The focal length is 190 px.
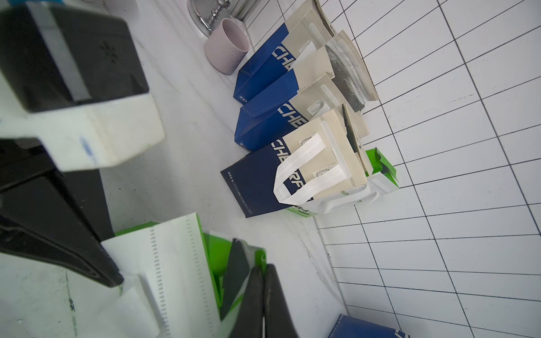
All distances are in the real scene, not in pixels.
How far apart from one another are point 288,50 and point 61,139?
1.538 feet

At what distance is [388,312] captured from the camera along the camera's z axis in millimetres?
580

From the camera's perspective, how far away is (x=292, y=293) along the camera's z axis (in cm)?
49.3

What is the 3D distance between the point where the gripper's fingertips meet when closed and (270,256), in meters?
0.413

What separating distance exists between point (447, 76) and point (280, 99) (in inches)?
14.95

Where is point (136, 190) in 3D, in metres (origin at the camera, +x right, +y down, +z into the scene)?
(-0.213, 0.034, 0.317)

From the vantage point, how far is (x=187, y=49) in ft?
1.578

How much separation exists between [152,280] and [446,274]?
26.35 inches

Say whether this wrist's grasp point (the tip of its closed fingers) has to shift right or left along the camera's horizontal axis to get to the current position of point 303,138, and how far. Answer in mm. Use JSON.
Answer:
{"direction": "right", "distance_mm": 66}

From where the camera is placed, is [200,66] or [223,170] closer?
[223,170]

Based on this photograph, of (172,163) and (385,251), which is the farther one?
(385,251)

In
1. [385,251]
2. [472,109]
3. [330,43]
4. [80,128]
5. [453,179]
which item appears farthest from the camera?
[385,251]

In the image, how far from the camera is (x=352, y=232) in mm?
616

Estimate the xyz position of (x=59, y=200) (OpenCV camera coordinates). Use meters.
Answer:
(-0.113, 0.016, 0.104)

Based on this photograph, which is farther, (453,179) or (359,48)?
(359,48)

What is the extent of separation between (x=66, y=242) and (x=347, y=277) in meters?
0.744

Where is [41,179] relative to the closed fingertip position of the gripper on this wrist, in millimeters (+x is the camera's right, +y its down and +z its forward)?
(-117, -45, 4)

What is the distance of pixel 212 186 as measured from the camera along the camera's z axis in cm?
42.0

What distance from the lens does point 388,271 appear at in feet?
1.844

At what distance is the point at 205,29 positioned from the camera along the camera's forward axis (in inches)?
20.84

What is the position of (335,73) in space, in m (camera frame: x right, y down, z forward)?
(0.154, -0.189, 0.400)

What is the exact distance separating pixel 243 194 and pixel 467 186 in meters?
0.511

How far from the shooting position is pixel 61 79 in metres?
0.062

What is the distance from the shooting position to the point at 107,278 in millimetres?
125

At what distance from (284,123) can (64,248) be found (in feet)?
1.251

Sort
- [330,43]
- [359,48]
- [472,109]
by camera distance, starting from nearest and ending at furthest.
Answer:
1. [330,43]
2. [472,109]
3. [359,48]

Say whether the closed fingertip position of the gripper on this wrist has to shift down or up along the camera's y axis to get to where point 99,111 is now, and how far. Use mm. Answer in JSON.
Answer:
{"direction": "up", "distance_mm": 69}
